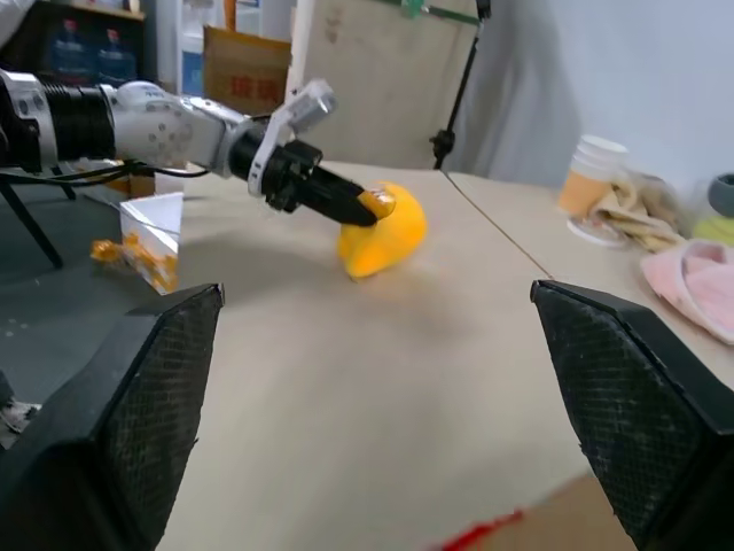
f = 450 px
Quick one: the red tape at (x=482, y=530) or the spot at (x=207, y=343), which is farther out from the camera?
red tape at (x=482, y=530)

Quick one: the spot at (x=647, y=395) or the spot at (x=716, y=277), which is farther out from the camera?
spot at (x=716, y=277)

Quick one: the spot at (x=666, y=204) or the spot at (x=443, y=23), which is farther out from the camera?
spot at (x=443, y=23)

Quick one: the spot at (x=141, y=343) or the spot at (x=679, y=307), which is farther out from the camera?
spot at (x=679, y=307)

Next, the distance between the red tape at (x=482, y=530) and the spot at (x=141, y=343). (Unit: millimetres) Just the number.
226

